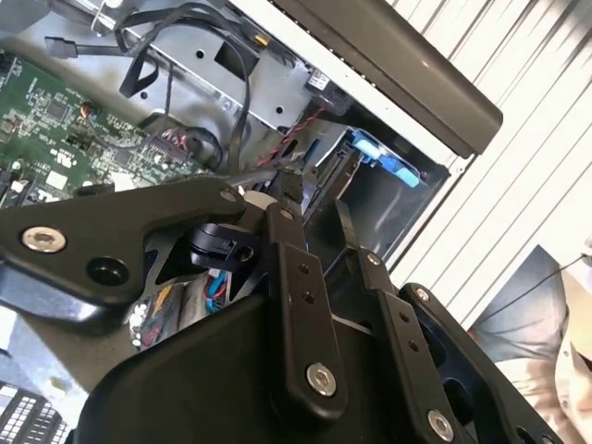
[request] What's the camera depth reading for the point at 250,296 in metres? Just the number.
[reply] 0.086
[request] Which of the point at 110,116 and the point at 523,252 is the camera farther from?
[reply] point at 523,252
[request] whats closer to the camera the point at 86,295 or the point at 350,150
[reply] point at 86,295
